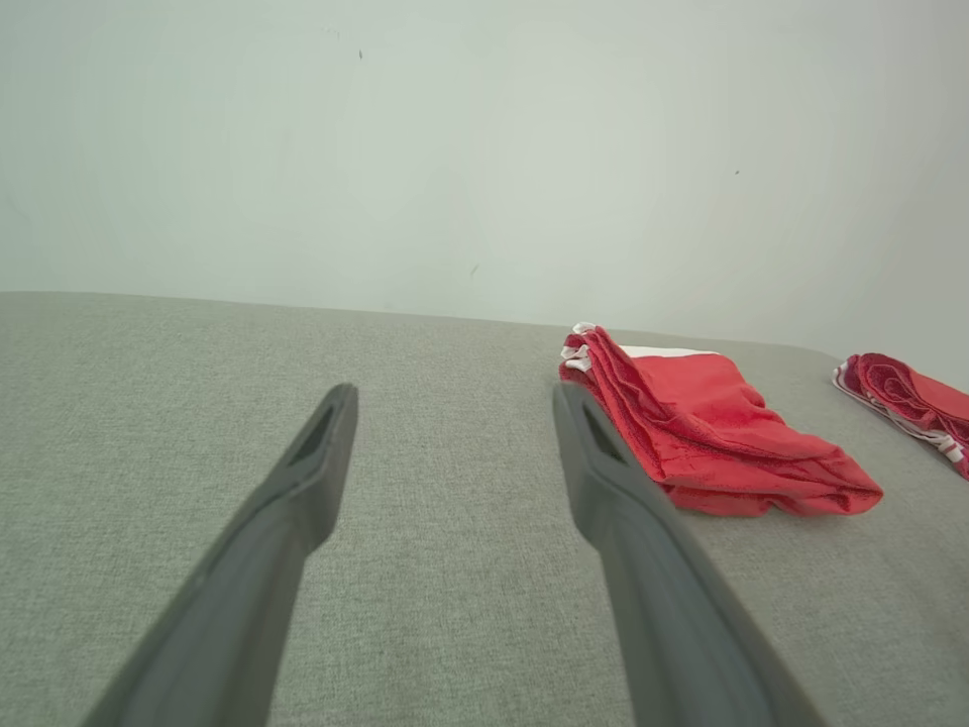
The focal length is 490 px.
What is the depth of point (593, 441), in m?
0.09
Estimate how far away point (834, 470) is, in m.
0.27
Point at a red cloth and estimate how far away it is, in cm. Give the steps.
Location: (734, 465)
Opposite edges: (581, 334), (805, 514)
Apparent size = sqrt((805 - 581)^2 + (514 - 334)^2) = 287 px
Physical size ≈ 16.7 cm
Depth = focal length * physical size / apparent size = 490 * 16.7 / 287 = 28.5 cm
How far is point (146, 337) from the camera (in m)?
0.36
